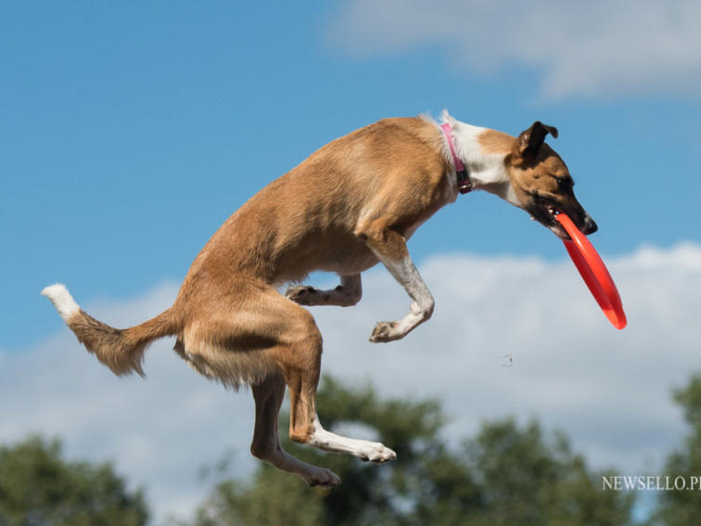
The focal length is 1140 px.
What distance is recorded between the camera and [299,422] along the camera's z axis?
9.89 meters

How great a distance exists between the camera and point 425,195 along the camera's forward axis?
1055 centimetres

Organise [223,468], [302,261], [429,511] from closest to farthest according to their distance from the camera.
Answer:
1. [302,261]
2. [223,468]
3. [429,511]

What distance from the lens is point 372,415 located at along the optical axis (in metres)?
67.9

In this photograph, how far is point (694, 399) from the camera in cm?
6378

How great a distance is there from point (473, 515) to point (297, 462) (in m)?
58.0

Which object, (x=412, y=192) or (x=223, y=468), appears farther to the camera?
(x=223, y=468)

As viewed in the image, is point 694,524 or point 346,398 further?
point 346,398

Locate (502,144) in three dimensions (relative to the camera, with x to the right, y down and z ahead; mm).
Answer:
(1487, -1164, 11219)

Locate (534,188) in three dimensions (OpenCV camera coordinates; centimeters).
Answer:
(179, -72, 1115)

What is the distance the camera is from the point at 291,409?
9930 mm

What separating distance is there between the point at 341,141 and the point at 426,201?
1055 millimetres

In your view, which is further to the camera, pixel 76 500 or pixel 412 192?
pixel 76 500

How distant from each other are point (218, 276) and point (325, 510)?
56.2m

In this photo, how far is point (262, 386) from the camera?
35.5 ft

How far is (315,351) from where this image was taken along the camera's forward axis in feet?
32.3

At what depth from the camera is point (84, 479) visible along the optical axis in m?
58.2

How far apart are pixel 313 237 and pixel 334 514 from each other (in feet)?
189

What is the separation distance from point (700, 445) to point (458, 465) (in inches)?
542

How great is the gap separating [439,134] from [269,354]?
281cm

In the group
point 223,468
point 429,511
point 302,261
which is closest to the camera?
point 302,261

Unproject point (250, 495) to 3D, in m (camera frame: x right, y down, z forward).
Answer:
(-4.82, 11.26, 55.34)

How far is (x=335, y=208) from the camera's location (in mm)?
10422
